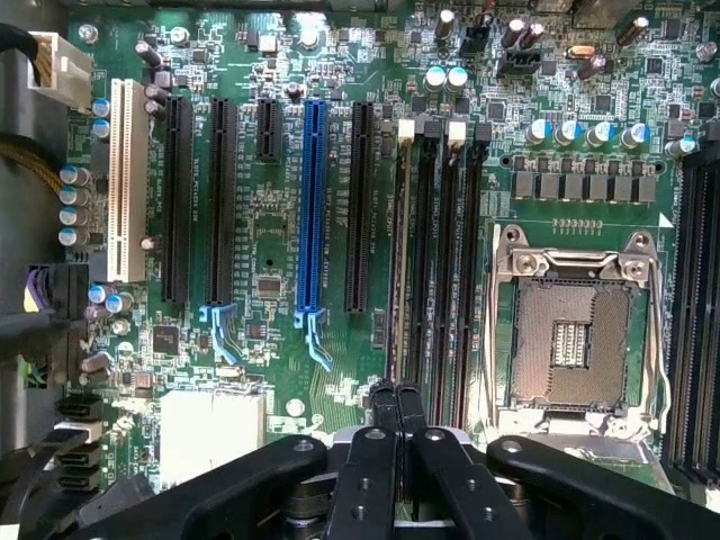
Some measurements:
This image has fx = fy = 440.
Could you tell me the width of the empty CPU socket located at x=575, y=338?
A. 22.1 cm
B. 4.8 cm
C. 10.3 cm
B. 4.8 cm
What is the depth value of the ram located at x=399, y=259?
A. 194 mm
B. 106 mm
A. 194 mm
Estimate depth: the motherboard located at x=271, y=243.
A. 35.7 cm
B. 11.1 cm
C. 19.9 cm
C. 19.9 cm
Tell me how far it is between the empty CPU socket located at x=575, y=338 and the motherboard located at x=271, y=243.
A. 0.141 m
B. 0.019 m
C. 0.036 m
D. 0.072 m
A. 0.141 m
